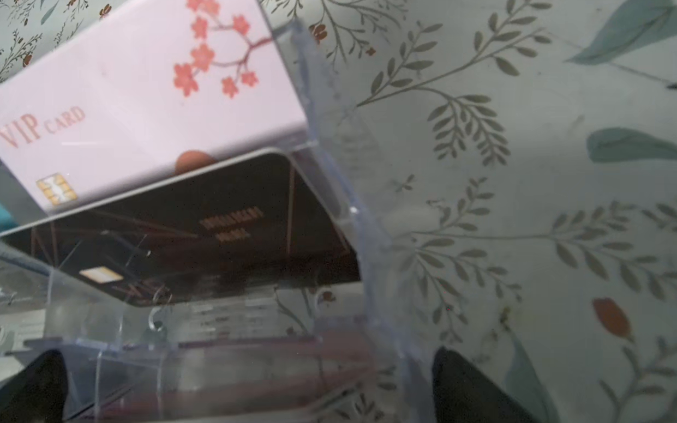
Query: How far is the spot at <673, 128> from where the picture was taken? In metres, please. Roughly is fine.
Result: Approximately 0.13 metres
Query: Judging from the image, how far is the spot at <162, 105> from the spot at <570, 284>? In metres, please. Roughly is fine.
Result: Approximately 0.13 metres
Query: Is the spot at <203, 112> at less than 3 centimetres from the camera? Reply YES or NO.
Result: NO
